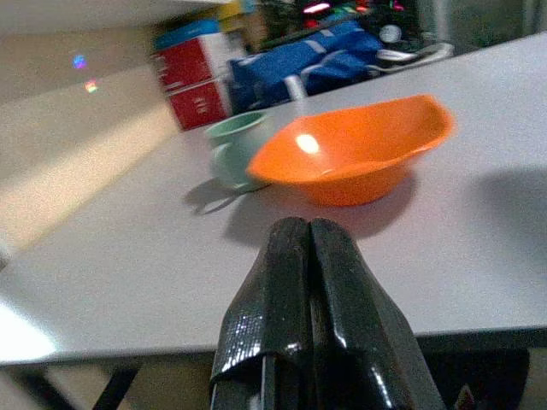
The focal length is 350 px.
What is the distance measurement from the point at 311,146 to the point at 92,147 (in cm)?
47.6

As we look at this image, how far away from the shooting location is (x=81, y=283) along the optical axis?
35.8 centimetres

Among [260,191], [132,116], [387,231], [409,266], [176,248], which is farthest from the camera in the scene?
[132,116]

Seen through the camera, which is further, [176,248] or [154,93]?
[154,93]

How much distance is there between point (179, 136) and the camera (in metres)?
0.881

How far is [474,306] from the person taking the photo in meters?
0.192

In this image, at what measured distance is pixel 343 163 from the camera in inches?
15.66

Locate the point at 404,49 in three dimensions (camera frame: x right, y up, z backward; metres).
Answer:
(0.336, 0.403, -0.903)

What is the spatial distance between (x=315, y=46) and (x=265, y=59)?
0.406 ft

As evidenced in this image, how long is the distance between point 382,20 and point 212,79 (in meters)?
0.548

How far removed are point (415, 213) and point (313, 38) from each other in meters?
0.701

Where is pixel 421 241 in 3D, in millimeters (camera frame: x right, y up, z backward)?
(107, -27, -254)

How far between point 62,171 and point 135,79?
1.110 ft

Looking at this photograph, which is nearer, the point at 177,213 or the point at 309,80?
the point at 177,213

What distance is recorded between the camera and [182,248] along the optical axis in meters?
0.357

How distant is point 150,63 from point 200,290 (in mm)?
792

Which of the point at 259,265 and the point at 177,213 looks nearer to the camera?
the point at 259,265

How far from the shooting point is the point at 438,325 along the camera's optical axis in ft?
0.619

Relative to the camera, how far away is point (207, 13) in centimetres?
94.9

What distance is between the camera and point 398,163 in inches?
10.01

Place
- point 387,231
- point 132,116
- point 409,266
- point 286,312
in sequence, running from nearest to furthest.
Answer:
point 286,312, point 409,266, point 387,231, point 132,116

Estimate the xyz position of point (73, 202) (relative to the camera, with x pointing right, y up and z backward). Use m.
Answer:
(-0.353, 0.002, -0.599)

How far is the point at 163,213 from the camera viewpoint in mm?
454
